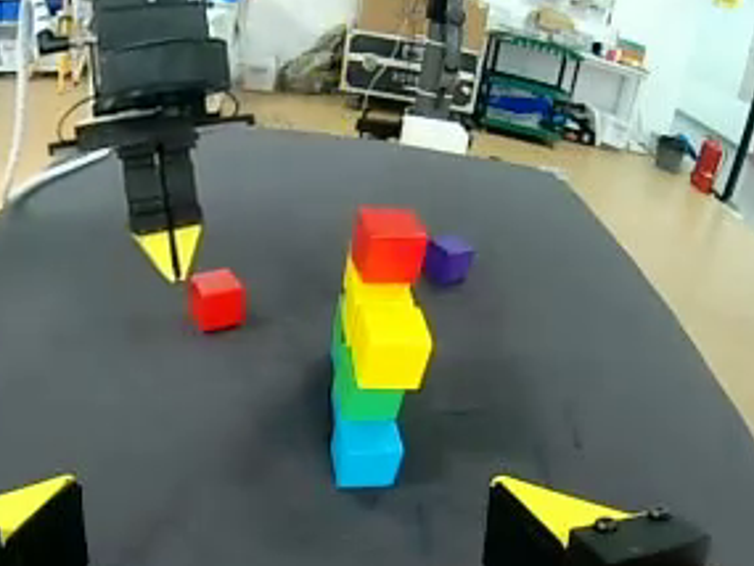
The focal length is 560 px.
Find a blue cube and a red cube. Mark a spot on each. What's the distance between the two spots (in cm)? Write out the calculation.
Blue cube: at (369, 453), depth: about 27.2 cm
Red cube: at (390, 236), depth: about 27.3 cm
Difference across the image: about 10.9 cm
Depth difference = 27.3 - 27.2 = 0.1 cm
Total distance = sqrt(difference across the image^2 + depth difference^2) = sqrt(10.9^2 + 0.1^2) = 10.9 cm
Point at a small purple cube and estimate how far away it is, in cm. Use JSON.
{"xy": [451, 257], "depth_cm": 46.0}
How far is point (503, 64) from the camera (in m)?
3.960
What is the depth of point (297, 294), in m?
0.434
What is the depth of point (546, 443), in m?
0.321
